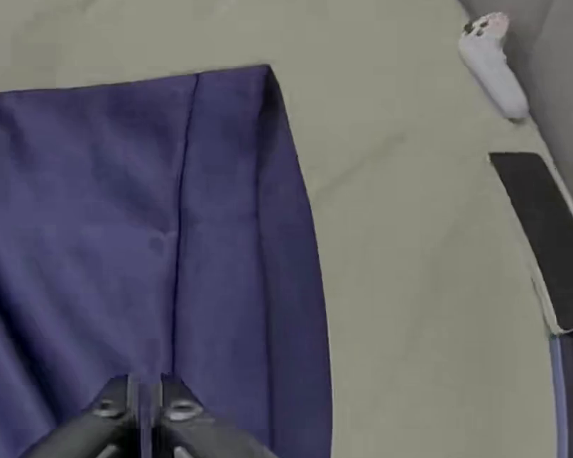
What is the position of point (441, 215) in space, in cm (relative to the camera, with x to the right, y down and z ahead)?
(11.0, -0.8, 27.6)

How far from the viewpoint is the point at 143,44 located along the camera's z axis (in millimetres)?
305

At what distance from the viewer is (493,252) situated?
0.888 ft

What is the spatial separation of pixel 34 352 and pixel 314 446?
152mm

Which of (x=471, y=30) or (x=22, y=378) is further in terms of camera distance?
(x=471, y=30)

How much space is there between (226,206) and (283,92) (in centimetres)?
12.2

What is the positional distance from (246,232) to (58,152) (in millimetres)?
133

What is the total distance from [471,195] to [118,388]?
0.277 meters

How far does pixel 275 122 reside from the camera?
0.264 meters

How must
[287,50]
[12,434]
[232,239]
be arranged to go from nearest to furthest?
[12,434] < [232,239] < [287,50]

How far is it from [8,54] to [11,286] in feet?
0.757

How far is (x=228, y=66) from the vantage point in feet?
1.010

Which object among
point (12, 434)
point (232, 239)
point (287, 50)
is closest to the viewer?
point (12, 434)

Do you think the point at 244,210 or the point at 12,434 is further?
the point at 244,210

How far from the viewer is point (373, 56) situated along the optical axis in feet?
1.154

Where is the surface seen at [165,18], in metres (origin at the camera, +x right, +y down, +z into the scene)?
(-0.101, -0.196, 0.329)

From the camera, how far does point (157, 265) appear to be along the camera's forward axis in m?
0.208

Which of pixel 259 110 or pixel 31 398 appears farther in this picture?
pixel 259 110

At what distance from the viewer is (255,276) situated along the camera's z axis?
0.217m

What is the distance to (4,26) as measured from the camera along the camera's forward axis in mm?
294

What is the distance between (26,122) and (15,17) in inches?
7.14

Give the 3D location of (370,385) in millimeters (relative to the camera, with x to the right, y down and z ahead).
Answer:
(50, 83, 211)

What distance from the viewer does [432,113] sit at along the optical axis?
0.328m
